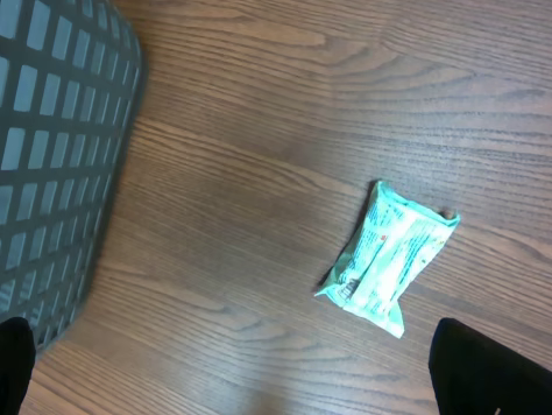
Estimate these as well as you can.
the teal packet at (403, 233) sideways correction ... 16.1 centimeters to the right
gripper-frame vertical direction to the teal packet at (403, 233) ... down
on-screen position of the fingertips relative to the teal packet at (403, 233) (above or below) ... below
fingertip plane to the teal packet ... 22.4 centimeters
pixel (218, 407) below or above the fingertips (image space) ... below
